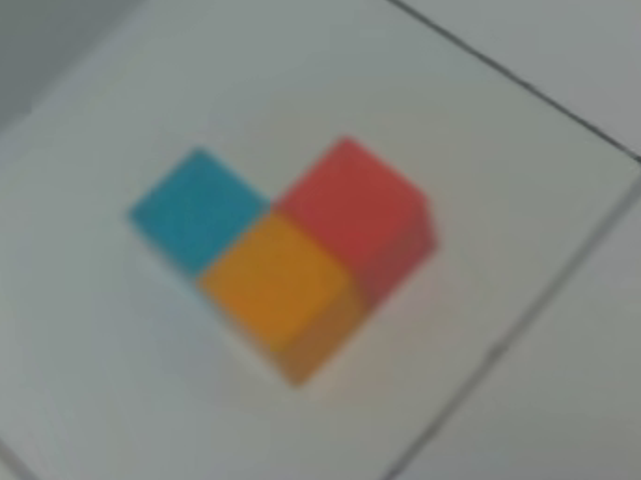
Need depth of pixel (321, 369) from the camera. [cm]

About 42.9 cm.

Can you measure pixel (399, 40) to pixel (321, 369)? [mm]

roughly 154 mm

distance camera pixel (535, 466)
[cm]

40.2 cm or so.

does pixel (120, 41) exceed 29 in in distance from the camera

no

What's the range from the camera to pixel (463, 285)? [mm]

Maybe 435 mm.

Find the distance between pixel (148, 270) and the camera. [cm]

About 46.4 cm from the camera.

